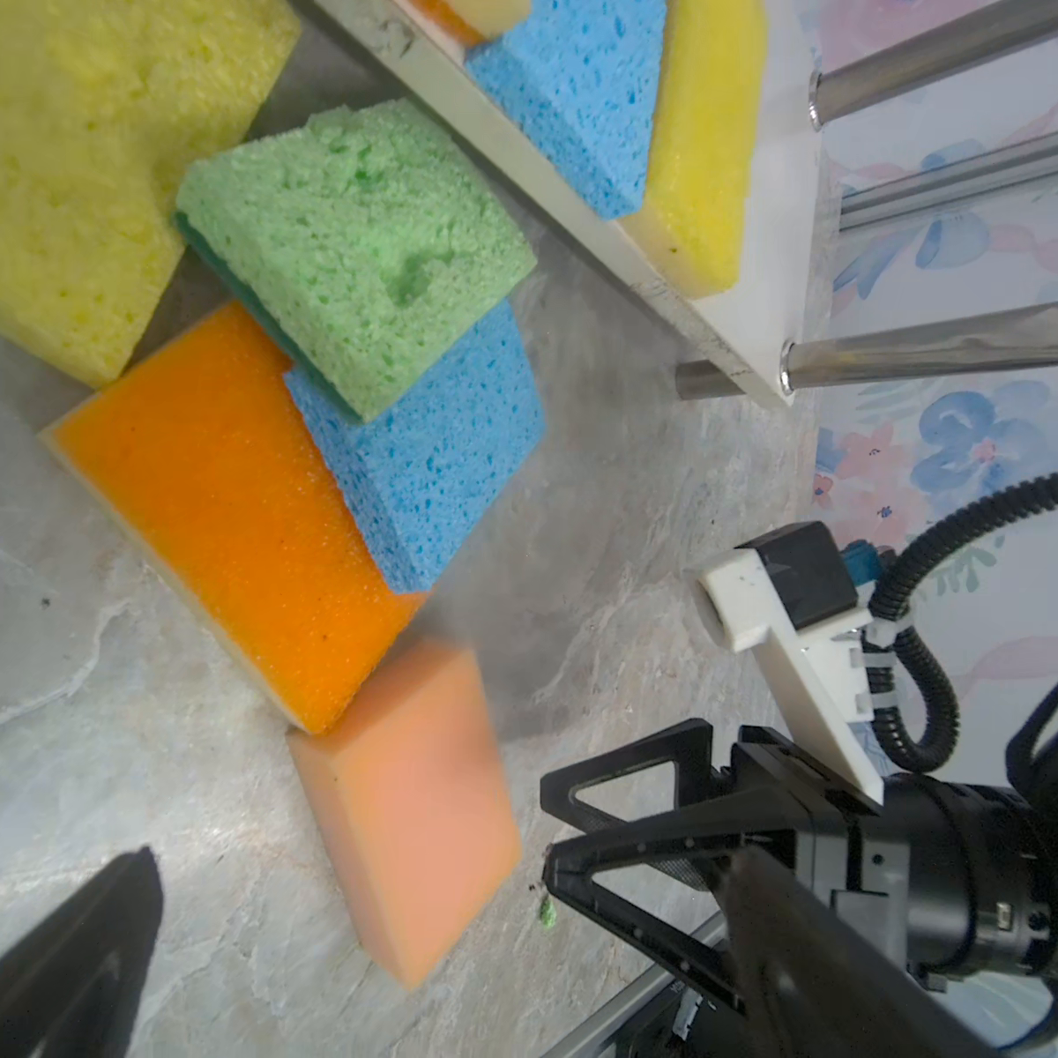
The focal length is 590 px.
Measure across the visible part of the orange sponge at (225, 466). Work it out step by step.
True span ≈ 11.3 cm
Edge pixels: (137, 367), (386, 648)
Apparent span = √((386 − 137)² + (648 − 367)²) = 375 px
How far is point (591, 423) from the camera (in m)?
0.334
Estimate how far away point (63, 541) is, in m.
0.158
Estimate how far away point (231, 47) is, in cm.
16.4
